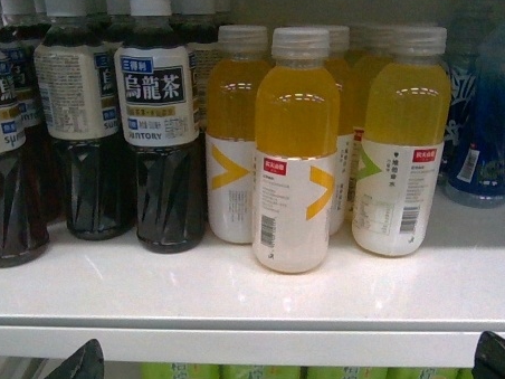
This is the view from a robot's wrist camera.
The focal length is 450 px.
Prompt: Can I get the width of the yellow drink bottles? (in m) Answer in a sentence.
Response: Measured across, the yellow drink bottles comes to 0.059 m.

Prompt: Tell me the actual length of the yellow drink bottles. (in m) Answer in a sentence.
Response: The span of the yellow drink bottles along its longest direction is 0.184 m.

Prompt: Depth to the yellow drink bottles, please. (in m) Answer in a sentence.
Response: The z-distance from the camera to the yellow drink bottles is 0.321 m.

